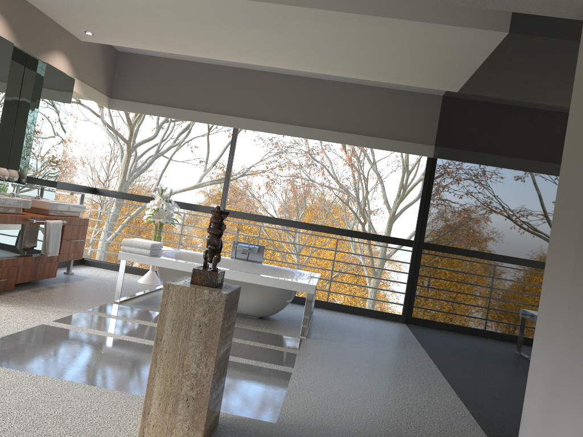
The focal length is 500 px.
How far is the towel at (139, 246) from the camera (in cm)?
504.5
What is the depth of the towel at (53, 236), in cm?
509.0
